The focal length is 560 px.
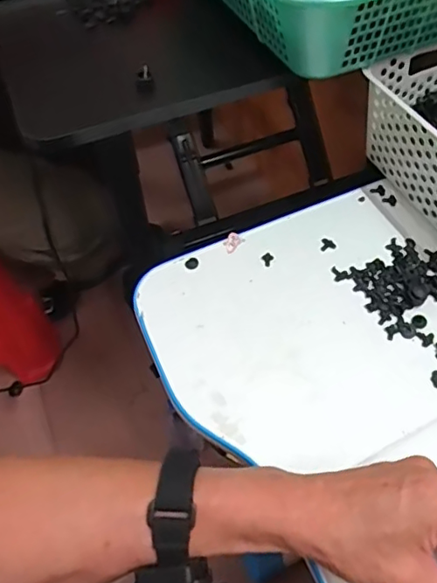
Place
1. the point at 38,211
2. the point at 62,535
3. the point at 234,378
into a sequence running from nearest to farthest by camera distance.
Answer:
the point at 62,535 → the point at 234,378 → the point at 38,211

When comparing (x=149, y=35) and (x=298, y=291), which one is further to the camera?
(x=149, y=35)

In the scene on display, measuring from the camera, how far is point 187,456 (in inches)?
14.65

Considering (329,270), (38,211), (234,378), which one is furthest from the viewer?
(38,211)

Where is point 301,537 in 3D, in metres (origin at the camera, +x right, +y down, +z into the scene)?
(0.049, 0.142, 0.343)

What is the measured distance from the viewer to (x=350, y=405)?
1.467 feet

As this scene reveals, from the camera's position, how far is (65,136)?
1.627 ft

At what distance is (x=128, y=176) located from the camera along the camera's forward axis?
0.808 metres

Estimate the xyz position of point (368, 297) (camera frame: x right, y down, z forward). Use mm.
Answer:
(135, 5, 498)

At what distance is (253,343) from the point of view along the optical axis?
0.484 meters

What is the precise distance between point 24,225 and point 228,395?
473mm

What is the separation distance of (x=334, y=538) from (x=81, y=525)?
0.145m

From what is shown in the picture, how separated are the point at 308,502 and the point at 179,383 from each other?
0.505 feet

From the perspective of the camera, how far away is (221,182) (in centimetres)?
153.2

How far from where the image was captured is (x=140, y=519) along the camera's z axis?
35.0 cm

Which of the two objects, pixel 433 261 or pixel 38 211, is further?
pixel 38 211

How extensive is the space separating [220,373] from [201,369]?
0.016m

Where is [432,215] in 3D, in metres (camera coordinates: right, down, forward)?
(0.208, -0.074, 0.528)

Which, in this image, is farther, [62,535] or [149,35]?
[149,35]

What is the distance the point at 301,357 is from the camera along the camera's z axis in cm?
47.5

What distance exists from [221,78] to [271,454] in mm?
334

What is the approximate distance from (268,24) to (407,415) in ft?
1.179

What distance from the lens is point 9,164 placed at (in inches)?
29.03
